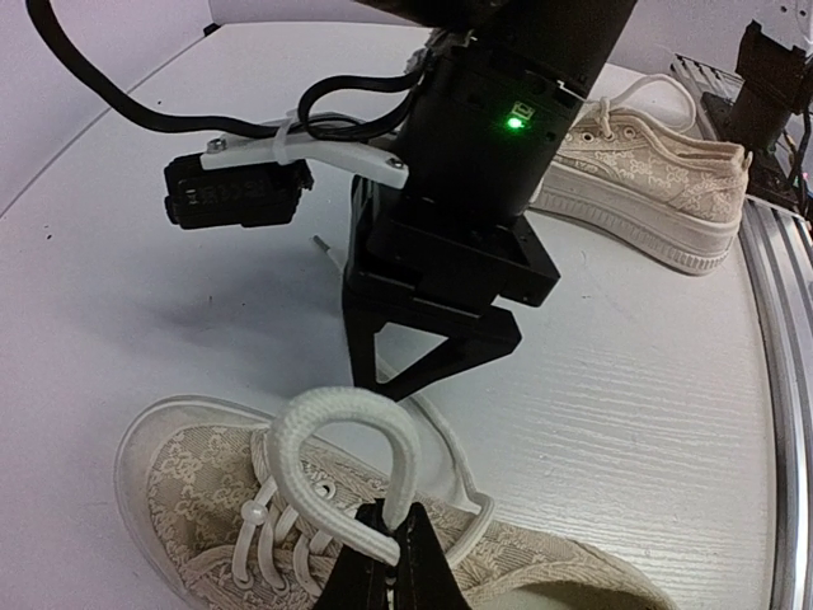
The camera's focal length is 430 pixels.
How much approach distance remains between the fingertips and the shoe seen at (665, 189)? Measure in centimetres. Answer: 18.3
Tell me the horizontal and vertical moves to align the end effector with the shoe seen at (665, 189). Measure in centimetres. Use signs: + is right and down. Answer: [+17.4, -4.8]
